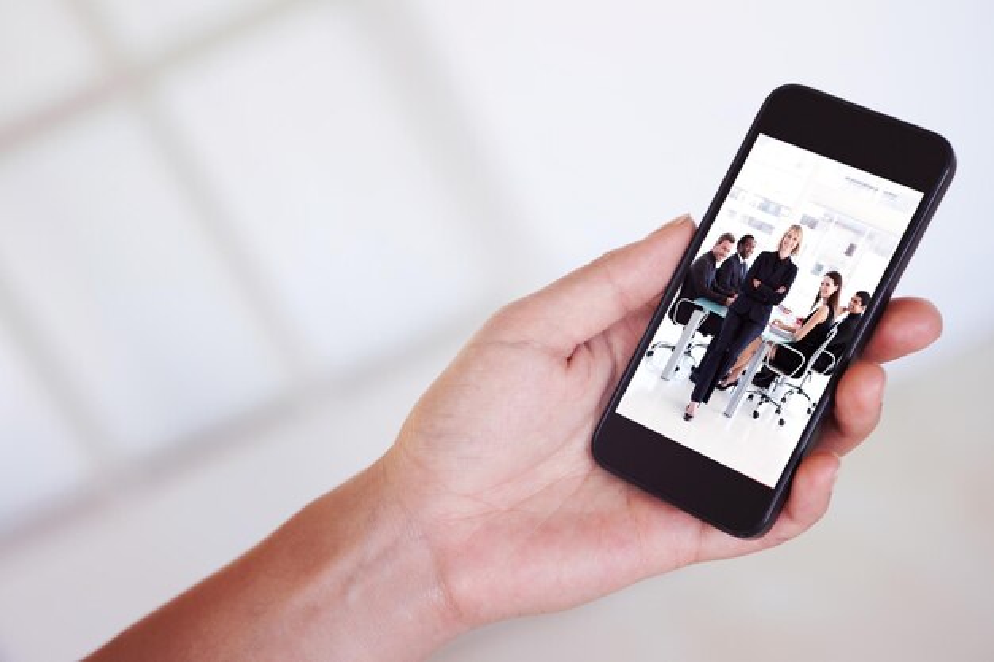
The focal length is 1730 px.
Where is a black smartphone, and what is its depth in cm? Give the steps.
Pixel: (770, 307)
Opposite edges: (669, 500), (878, 113)
Span in pixels = √((878 - 669)² + (500 - 113)²) = 440 px
Actual span ≈ 12.2 cm
Depth = focal length · actual span / span in pixels = 1730 · 12.2 / 440 = 48.0 cm
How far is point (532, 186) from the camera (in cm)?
65.5
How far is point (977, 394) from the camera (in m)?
0.580
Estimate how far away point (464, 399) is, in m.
0.493
